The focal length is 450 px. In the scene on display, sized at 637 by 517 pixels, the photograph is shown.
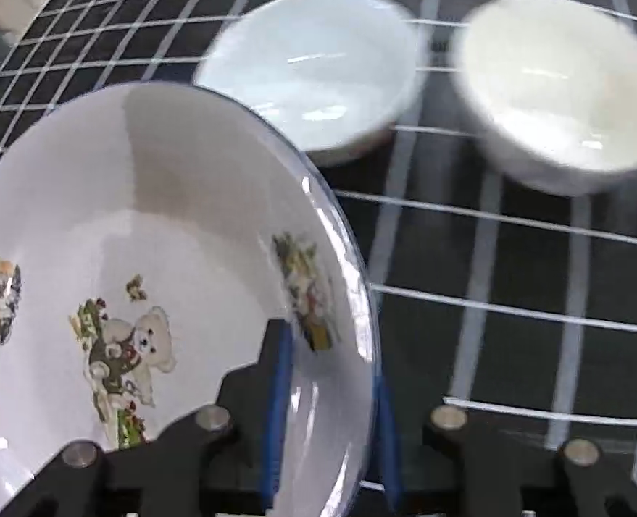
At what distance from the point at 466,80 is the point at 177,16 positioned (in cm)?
26.3

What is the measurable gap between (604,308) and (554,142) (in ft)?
0.306

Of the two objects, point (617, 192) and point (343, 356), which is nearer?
point (343, 356)

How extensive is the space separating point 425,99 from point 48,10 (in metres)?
0.457

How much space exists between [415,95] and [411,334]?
0.137 metres

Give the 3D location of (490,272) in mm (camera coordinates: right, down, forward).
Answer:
(82, 8, 200)

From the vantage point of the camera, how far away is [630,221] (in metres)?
0.190

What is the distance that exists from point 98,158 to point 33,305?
66mm

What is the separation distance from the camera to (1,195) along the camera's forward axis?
5.51 inches

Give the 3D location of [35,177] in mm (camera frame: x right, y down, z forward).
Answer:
(-108, -29, 142)

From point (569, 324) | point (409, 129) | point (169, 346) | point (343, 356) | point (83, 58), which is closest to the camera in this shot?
point (343, 356)

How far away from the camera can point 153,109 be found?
0.131 m

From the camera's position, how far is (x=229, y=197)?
0.133 m

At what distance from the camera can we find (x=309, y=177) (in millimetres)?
112

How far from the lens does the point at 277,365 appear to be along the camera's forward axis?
97 mm

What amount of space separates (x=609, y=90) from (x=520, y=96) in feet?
0.169

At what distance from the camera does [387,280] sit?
0.210 metres

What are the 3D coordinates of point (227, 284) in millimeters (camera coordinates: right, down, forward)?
(-29, 9, 137)

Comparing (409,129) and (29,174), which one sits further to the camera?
(409,129)

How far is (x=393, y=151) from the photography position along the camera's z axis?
0.761ft

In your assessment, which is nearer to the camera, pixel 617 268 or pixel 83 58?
pixel 617 268

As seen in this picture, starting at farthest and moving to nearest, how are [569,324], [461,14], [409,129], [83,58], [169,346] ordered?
[83,58], [461,14], [409,129], [569,324], [169,346]

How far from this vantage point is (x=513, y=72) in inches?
7.94
